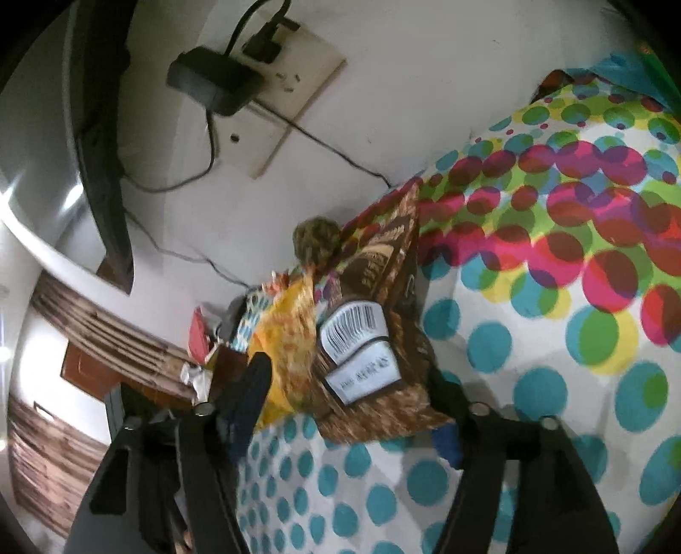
Question: Camera-to-point (236, 286) range? No need to be exact.
Answer: It's 56 centimetres away.

Question: Kindly provide the distance between point (395, 496) and point (489, 127). No need to be exact.
Answer: Roughly 26 centimetres.

Question: Estimate the camera's range to point (489, 127). No need to be exact.
Answer: 16 centimetres or so.

Question: Compute the depth of point (357, 156) in camera coordinates. No need to be exact.
Answer: It's roughly 22 centimetres from the lens.

Question: how far between point (357, 156) and point (522, 107)
No need to be exact.
Answer: 16 centimetres or so.

Question: need distance point (274, 207) to point (502, 371)
No need to be exact.
Answer: It comes to 30 centimetres.

Question: Along the viewing direction, how far away is point (502, 371)? No need to be exact.
Answer: I'd say 9 centimetres.

Question: Tell me how far into the scene point (274, 207) sits, measured from the camera. No need to be exact.
Answer: Depth: 31 centimetres.

